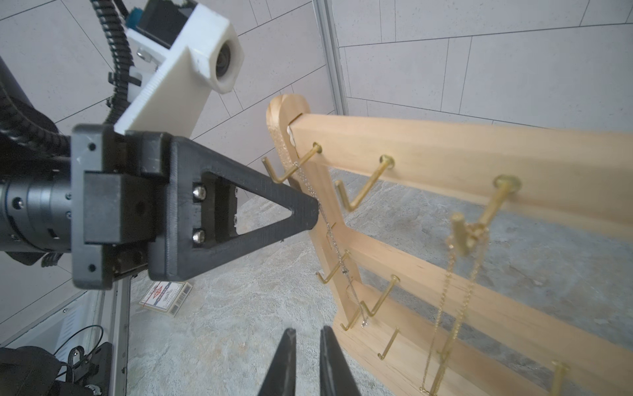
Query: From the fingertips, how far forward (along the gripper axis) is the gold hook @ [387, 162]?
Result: Roughly 3.0 cm.
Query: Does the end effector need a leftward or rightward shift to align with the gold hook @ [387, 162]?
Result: Right for the gold hook @ [387, 162].
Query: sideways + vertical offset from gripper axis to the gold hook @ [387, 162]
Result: It's 3.3 cm right and 6.3 cm up.
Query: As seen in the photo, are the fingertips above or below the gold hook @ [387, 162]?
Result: In the photo, the fingertips are below the gold hook @ [387, 162].
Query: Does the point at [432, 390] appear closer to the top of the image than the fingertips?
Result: No.
